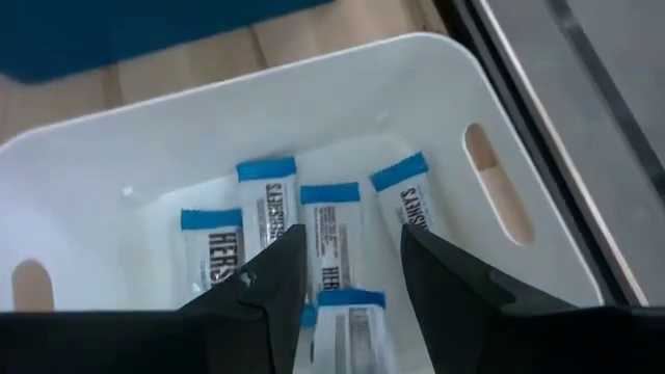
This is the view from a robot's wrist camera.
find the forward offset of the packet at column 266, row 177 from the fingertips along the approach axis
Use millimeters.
I'd say 86 mm.
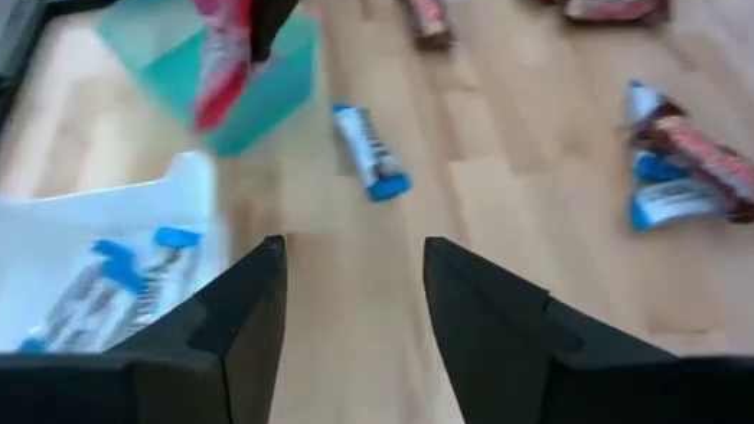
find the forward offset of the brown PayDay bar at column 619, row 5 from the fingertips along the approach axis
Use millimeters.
I'd say 343 mm.
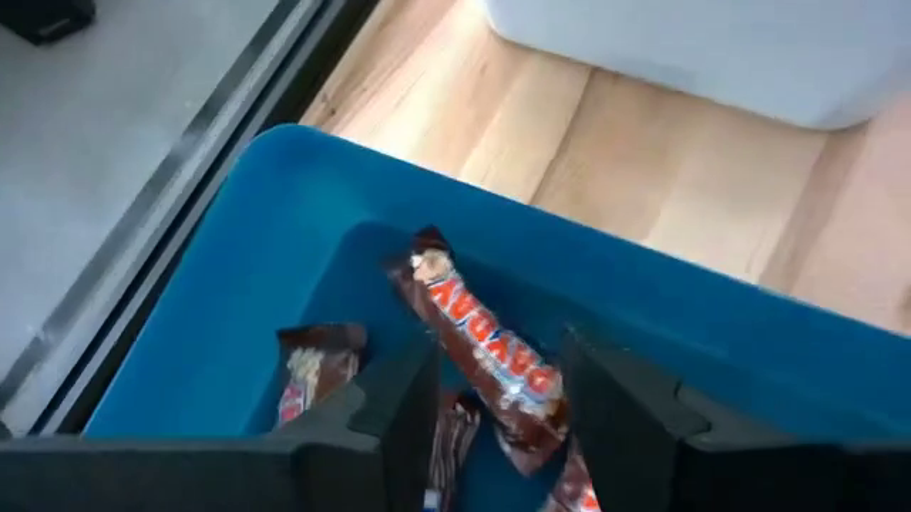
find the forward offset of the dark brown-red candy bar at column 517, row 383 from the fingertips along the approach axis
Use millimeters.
I'd say 34 mm.
